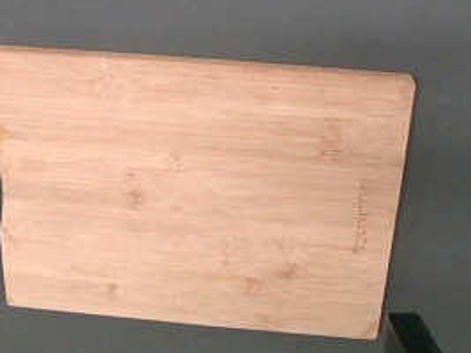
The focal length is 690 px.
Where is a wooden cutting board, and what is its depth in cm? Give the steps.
Position in the image: (180, 189)
Opposite edges: (0, 178), (396, 207)
Size in pixels = √((396 − 0)² + (207 − 178)²) = 397 px
Physical size ≈ 32.5 cm
Distance from the camera = focal length × physical size ÷ size in pixels = 690 × 32.5 ÷ 397 = 56.5 cm
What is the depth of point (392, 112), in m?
0.520
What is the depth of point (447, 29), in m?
0.509
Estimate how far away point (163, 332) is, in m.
0.619
